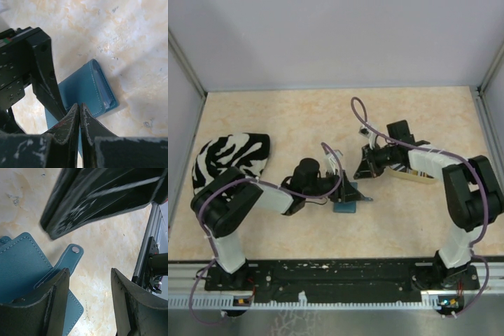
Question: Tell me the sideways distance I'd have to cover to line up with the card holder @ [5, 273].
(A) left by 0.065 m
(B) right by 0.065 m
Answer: (A) left by 0.065 m

